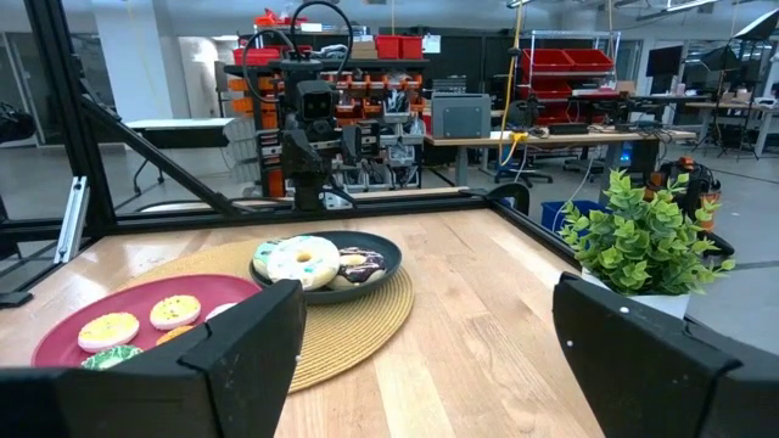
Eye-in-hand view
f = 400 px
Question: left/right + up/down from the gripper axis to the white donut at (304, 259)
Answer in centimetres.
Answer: In gripper coordinates, pointing the fingers straight at the white donut at (304, 259) calls for a shift of 11 cm left and 15 cm down.

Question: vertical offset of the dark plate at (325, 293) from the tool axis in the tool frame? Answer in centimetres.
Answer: In the end effector's frame, the vertical correction needed to align with the dark plate at (325, 293) is 17 cm down.

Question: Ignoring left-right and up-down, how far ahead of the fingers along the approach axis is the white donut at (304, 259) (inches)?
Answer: Around 13 in to go.

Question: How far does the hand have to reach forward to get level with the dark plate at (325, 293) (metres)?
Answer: I'd say 0.28 m.

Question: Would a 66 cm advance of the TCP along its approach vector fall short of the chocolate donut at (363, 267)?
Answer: No.

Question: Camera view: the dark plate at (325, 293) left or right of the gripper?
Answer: I'm going with left.

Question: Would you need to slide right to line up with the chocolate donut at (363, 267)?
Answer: No.

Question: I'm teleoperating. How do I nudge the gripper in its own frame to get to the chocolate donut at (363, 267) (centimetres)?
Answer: The gripper should go 5 cm left, 16 cm down and 33 cm forward.

